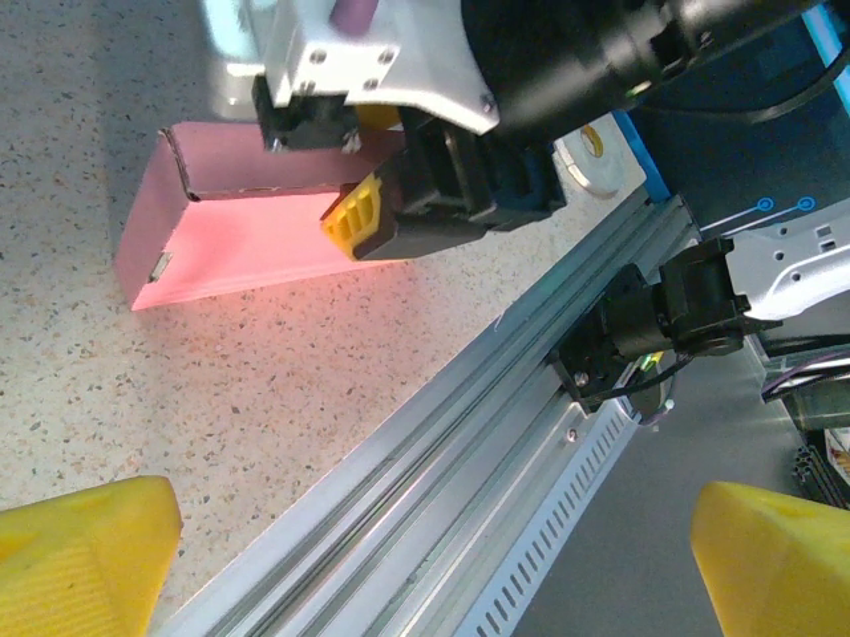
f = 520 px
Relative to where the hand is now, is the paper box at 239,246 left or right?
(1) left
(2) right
1
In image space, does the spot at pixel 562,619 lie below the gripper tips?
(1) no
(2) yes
2
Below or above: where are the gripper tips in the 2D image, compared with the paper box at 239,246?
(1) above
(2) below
2
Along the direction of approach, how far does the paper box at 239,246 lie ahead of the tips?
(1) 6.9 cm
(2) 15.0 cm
2
